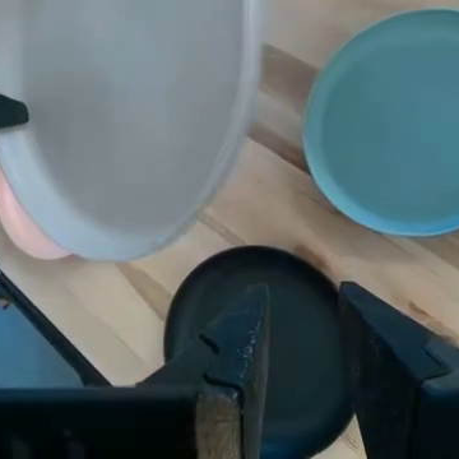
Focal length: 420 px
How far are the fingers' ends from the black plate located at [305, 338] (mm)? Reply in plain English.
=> I'd put it at 285mm.
